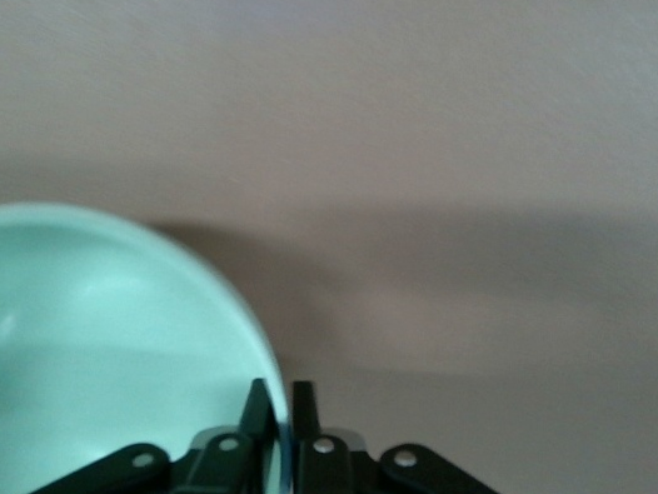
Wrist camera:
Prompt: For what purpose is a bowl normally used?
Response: A bowl is normally used to hold or serve food.

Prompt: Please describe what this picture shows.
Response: A black robotic gripper is positioned at the rim of a light turquoise bowl, against a plain greyish background with soft shadows.

Prompt: what depth is the point at <374, 464> at
Give it in cm. Return JSON.
Response: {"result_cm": 11.7}

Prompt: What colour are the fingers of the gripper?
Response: Black

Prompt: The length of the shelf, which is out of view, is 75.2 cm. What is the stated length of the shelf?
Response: 75.2 cm

Prompt: I'd like the distance from the camera to the point at <380, 115>. Give it in cm. Return JSON.
Response: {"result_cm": 16.3}

